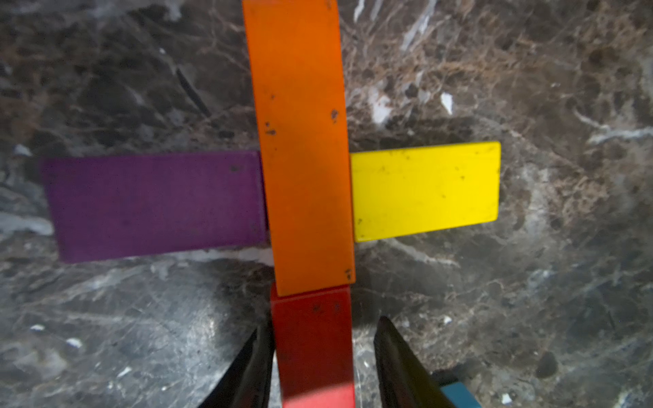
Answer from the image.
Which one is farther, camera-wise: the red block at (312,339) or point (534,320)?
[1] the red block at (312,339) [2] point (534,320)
2
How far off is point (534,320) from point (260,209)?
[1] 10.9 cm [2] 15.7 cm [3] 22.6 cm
2
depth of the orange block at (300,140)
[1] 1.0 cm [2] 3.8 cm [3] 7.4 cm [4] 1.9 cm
3
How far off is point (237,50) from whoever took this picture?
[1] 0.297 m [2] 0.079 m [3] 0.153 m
2
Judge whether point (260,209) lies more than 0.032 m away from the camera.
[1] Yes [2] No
1
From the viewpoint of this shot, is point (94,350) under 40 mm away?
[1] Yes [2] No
2
